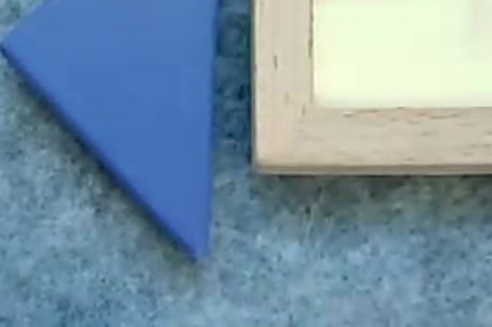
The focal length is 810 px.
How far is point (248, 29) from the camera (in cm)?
13.7
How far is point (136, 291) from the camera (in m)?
0.134
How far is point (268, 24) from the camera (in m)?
0.130
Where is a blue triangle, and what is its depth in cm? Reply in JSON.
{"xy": [140, 74], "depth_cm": 12.7}
